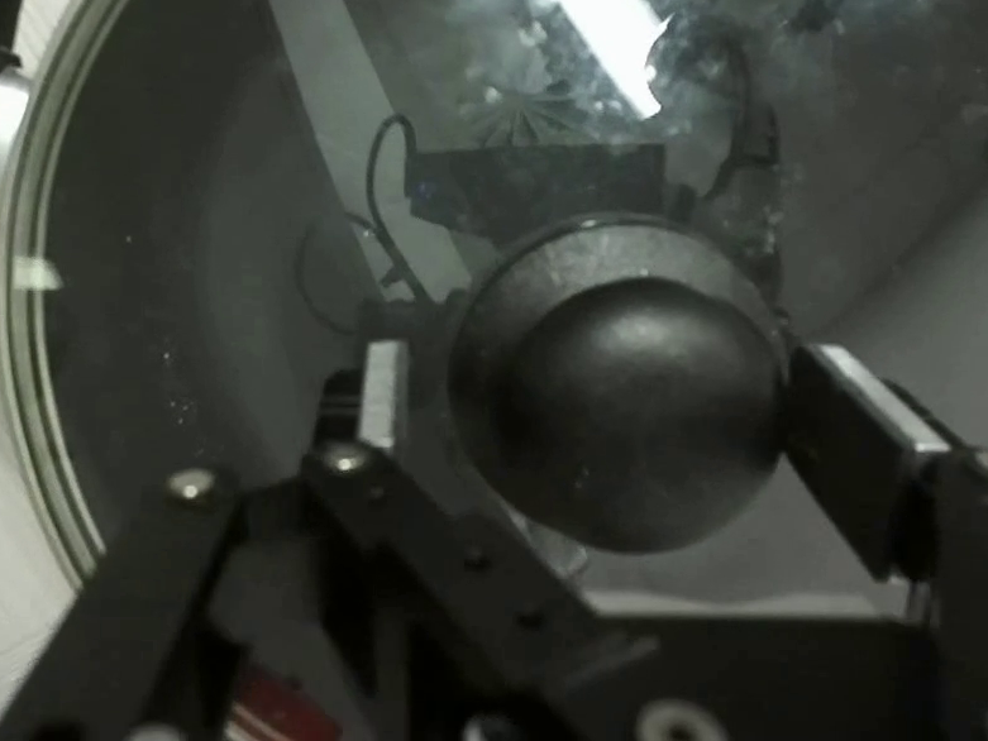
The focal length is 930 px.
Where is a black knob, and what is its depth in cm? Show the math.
Location: (617, 350)
Opposite edges: (450, 386), (782, 386)
Apparent size = 782 - 450 = 332 px
Physical size ≈ 5.6 cm
Depth = focal length * physical size / apparent size = 930 * 5.6 / 332 = 15.7 cm
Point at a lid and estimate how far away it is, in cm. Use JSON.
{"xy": [803, 43], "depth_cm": 17.5}
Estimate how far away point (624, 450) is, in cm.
14.8
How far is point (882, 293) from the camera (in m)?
0.183
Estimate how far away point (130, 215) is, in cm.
19.7
